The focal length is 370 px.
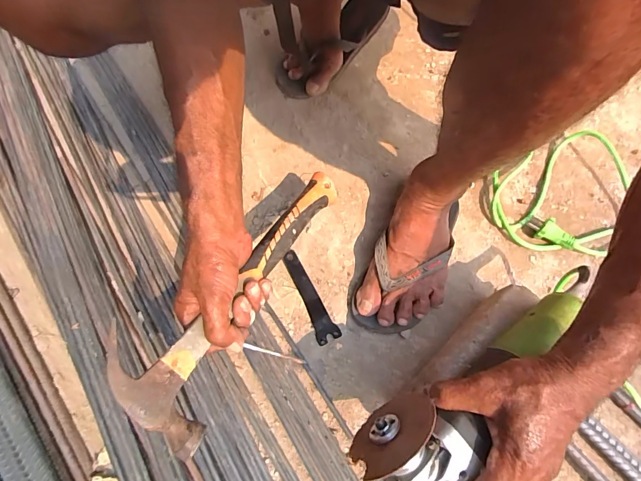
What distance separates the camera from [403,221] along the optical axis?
0.475 m

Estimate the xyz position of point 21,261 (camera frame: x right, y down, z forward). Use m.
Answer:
(-0.477, 0.033, 0.571)

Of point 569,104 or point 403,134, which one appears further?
point 403,134

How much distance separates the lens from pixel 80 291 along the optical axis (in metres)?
0.499

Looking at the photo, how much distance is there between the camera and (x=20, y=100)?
649 mm

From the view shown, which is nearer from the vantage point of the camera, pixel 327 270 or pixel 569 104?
pixel 569 104

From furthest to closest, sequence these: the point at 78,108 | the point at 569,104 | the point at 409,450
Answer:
the point at 78,108 → the point at 409,450 → the point at 569,104

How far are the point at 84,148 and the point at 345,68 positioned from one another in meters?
0.477

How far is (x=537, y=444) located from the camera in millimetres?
285

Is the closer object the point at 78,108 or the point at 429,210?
the point at 429,210

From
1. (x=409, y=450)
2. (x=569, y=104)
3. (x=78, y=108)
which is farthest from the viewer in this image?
(x=78, y=108)

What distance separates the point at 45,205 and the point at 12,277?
0.121 meters

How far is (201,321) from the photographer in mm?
340

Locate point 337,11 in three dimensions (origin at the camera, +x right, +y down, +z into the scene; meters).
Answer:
(0.027, -0.363, 0.583)

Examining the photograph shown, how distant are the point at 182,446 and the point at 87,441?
0.818 feet

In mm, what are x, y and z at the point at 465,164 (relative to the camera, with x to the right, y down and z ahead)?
(131, -70, 339)

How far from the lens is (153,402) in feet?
0.972

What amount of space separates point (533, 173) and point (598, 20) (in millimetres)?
515

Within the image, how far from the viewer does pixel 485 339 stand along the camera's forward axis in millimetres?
413

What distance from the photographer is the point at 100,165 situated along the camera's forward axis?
1.964 ft

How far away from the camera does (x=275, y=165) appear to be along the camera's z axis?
1.992 feet

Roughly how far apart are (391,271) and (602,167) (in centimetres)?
42.4

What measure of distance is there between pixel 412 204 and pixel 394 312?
141mm
